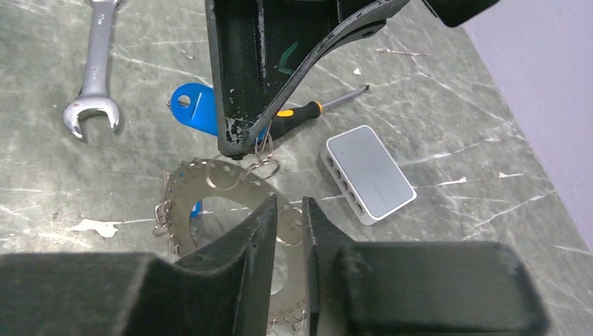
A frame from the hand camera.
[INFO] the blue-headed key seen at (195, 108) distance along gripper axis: 3.7 centimeters.
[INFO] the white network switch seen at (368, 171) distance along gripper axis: 13.0 centimeters.
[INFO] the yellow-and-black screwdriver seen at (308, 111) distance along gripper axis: 19.3 centimeters.
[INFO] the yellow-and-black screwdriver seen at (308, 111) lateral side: Right.
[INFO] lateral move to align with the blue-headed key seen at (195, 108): 4.7 centimeters left.
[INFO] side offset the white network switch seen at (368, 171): 7.8 centimeters right.
